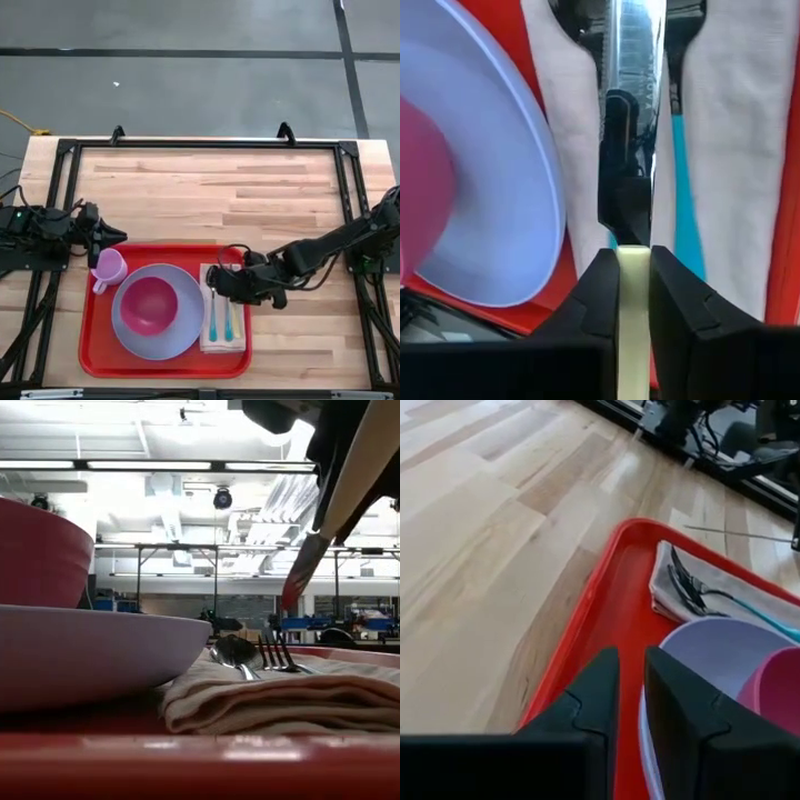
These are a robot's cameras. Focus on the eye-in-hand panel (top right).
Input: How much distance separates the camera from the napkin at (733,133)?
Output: The depth is 16.0 cm.
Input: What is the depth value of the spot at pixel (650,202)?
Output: Roughly 10.1 cm.
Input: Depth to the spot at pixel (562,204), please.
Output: Looks like 20.2 cm.
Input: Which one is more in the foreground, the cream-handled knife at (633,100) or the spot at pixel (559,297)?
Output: Closer: the cream-handled knife at (633,100)
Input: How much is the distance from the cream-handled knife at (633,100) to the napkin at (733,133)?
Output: Looks like 8.0 cm.
